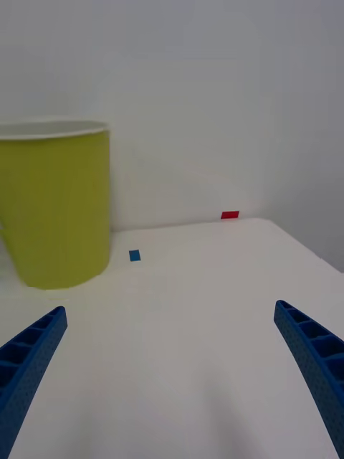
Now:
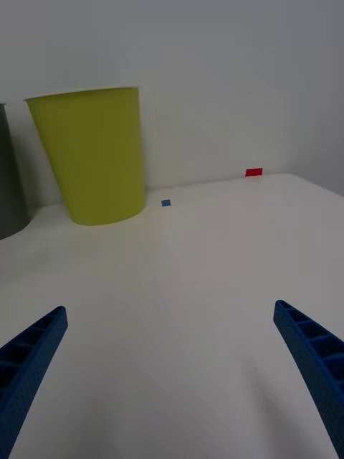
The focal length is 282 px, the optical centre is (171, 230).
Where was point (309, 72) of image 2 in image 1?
[294, 119]
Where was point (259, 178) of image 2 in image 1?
[235, 221]
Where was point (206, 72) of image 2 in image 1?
[187, 109]
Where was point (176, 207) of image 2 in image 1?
[147, 263]
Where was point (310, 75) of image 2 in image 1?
[295, 122]
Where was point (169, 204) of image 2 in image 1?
[138, 256]
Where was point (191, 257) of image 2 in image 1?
[170, 355]
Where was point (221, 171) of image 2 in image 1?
[195, 213]
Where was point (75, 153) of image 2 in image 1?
[26, 207]
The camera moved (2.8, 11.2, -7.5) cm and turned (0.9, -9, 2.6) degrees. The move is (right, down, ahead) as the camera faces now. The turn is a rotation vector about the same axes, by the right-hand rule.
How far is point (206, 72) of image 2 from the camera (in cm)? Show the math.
Match in image 1: (187, 109)
Lens distortion: small
With the camera's turn undone = (187, 109) rotated by (-0.9, 9, -2.6) degrees = (226, 110)
Disparity in y = 110 - 72 = 38 px
Pixels from centre = 110 - 230 = -120 px
Depth = (focal length * move down - pixels from centre * move ahead) / disparity = (282 * 11.2 - (-120) * (-7.5)) / 38 = (3158.4 - 900) / 38 = 2258.4 / 38 = 59.4 cm
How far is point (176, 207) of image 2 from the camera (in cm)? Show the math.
Match in image 1: (147, 263)
Lens distortion: small
With the camera's turn undone = (147, 263) rotated by (-0.9, 9, -2.6) degrees = (193, 268)
Disparity in y = 268 - 207 = 61 px
Pixels from centre = 268 - 230 = 38 px
Depth = (focal length * move down - pixels from centre * move ahead) / disparity = (282 * 11.2 - 38 * (-7.5)) / 61 = (3158.4 - (-285)) / 61 = 3443.4 / 61 = 56.4 cm
